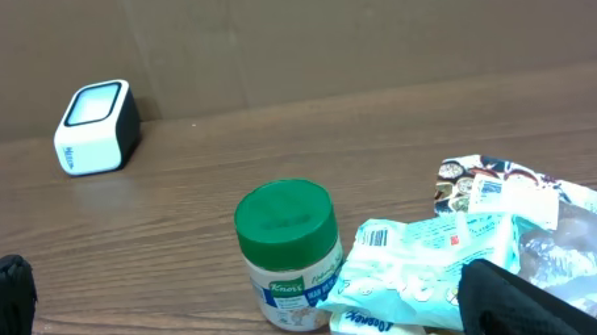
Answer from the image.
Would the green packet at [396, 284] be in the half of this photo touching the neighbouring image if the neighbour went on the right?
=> Yes
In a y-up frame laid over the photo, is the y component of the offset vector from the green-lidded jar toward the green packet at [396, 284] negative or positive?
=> Negative
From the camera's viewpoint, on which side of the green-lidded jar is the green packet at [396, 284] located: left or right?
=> Right
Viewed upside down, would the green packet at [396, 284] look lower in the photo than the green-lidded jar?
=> No
